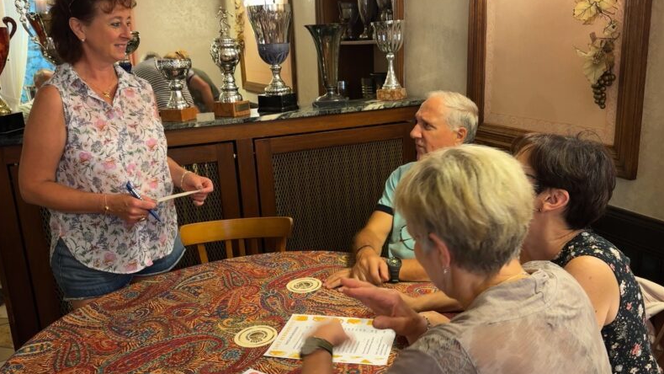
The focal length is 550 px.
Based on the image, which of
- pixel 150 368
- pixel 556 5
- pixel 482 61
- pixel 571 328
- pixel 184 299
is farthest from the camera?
pixel 482 61

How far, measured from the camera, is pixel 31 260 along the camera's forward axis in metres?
2.29

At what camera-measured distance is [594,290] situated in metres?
1.10

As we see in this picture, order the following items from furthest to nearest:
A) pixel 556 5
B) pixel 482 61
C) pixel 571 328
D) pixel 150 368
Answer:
pixel 482 61 > pixel 556 5 > pixel 150 368 > pixel 571 328

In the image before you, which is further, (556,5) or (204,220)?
(204,220)

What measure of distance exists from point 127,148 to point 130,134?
0.05m

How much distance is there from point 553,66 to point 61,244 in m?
1.86

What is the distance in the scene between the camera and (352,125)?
9.16ft

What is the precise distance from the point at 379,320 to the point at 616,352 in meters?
0.51

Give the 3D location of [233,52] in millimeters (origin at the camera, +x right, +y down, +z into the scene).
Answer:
(-446, -613, 2555)

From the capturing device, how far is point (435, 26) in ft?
9.21

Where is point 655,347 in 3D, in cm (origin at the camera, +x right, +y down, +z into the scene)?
(76, 38, 126)

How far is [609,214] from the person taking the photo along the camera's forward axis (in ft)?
6.43

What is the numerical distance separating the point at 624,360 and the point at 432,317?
1.38 ft

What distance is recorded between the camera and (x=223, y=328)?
1413 millimetres

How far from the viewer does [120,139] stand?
181 cm

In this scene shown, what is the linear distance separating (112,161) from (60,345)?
619mm

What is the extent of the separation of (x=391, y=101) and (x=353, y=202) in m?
0.57

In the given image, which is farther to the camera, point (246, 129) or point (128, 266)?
point (246, 129)

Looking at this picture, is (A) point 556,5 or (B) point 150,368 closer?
(B) point 150,368

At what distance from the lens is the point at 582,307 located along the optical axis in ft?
2.93

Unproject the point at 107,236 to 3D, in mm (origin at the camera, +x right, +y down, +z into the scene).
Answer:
(-721, 158, 1842)

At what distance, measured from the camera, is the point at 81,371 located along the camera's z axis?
125 centimetres
